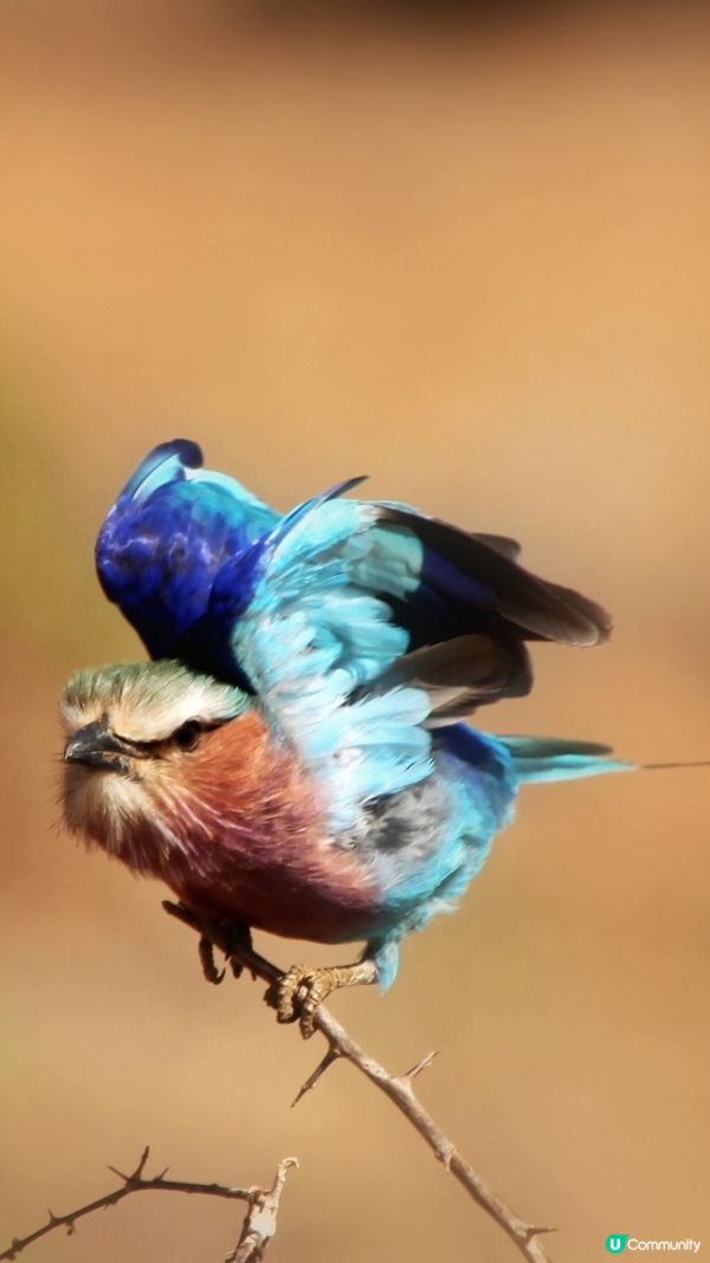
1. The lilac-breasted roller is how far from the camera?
0.823 metres.
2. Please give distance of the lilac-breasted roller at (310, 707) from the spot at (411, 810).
0.054 metres.
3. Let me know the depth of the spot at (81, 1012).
1.229 metres.
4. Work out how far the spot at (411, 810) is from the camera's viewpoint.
0.843 metres.
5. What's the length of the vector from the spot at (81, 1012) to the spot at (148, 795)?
0.454 metres.
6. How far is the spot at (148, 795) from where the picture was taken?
0.803 metres.
